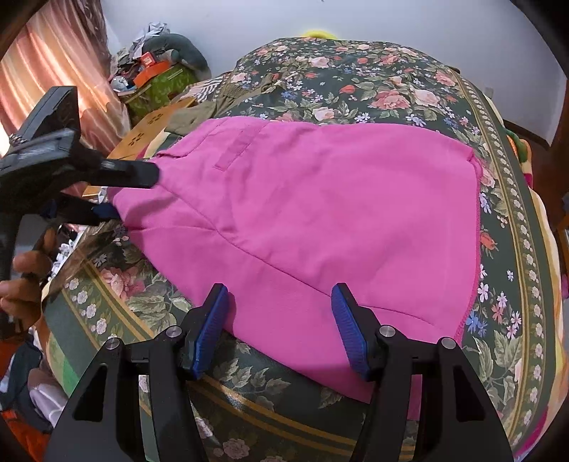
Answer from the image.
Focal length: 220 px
(1) For this photo, is pixel (350,394) or pixel (92,265) closer to the camera?
[A] pixel (350,394)
[B] pixel (92,265)
Solution: [A] pixel (350,394)
(2) Which object has the greater depth, pixel (318,324) or pixel (238,128)?
[A] pixel (238,128)
[B] pixel (318,324)
Solution: [A] pixel (238,128)
(3) How far does the camera sit from pixel (339,384)?
[A] 79 mm
[B] 38 mm
[C] 336 mm
[D] 163 mm
Solution: [A] 79 mm
(4) In this image, which is closer: pixel (114,191) or pixel (382,219)?
[A] pixel (382,219)
[B] pixel (114,191)
Solution: [A] pixel (382,219)
